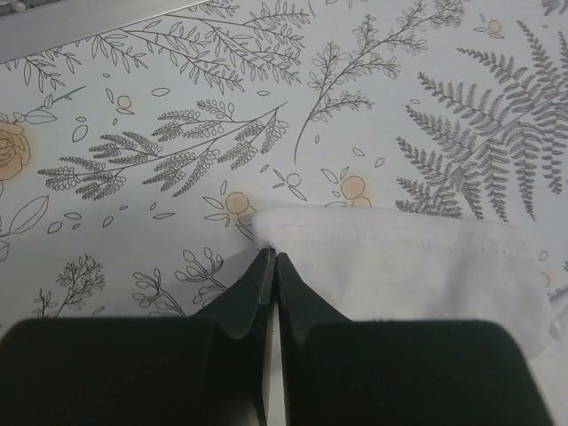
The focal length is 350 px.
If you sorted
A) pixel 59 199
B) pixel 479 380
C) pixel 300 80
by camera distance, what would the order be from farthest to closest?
pixel 300 80, pixel 59 199, pixel 479 380

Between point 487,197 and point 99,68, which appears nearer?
point 99,68

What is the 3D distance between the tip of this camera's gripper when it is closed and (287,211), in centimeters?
2.6

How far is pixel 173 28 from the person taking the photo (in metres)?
0.160

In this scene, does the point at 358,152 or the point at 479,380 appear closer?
the point at 479,380

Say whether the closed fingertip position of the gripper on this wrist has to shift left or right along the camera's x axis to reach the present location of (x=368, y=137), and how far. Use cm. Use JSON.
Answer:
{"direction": "right", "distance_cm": 4.8}

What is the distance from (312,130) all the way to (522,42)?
0.445ft

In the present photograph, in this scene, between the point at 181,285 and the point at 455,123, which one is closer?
the point at 181,285

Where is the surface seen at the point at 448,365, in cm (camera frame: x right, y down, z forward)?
(1.6, 1.3, 3.1)

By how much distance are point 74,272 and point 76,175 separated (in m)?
0.042

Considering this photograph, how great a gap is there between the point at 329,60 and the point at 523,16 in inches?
4.74

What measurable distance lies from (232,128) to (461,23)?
14.0 centimetres

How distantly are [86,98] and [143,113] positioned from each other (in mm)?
25

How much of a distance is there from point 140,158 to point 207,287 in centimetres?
6.5

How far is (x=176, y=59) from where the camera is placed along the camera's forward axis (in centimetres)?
16.0

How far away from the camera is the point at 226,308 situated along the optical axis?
0.085 metres

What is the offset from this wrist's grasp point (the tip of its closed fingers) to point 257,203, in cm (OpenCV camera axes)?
(-0.8, -2.4, 1.4)

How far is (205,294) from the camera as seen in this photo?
0.519ft

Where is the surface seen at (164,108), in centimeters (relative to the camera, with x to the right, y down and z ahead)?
(-5.1, -4.9, 15.8)

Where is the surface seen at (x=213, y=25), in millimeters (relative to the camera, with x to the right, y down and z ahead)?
(-30, -90, 163)

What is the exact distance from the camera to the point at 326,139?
0.561ft

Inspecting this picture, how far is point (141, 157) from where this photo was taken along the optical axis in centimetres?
15.5

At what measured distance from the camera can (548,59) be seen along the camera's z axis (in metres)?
0.197

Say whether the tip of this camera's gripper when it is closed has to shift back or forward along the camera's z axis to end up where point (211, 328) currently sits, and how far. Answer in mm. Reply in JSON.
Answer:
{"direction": "back", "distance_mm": 113}

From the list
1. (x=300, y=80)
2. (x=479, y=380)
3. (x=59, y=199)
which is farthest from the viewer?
(x=300, y=80)

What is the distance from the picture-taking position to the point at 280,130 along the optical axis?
0.548ft

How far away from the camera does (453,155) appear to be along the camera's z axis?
18.4 centimetres
